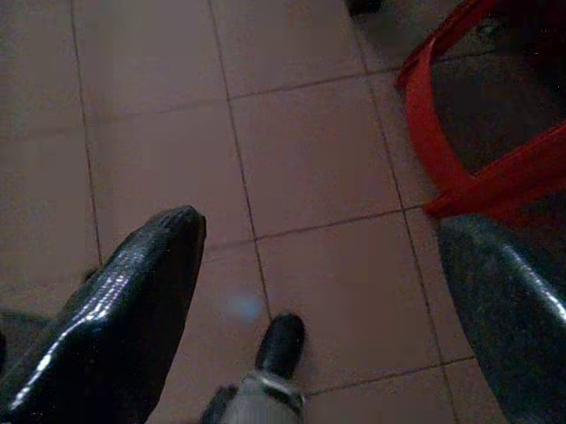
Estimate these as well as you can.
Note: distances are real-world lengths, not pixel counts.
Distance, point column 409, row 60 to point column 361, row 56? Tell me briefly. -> Approximately 11.6 centimetres.
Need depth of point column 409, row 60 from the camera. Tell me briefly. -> 70.9 centimetres or so.
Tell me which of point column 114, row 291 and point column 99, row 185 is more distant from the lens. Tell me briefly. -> My answer is point column 99, row 185.
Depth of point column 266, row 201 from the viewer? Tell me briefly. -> Close to 71.0 centimetres.
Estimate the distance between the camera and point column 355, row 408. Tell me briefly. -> 63.2 centimetres.
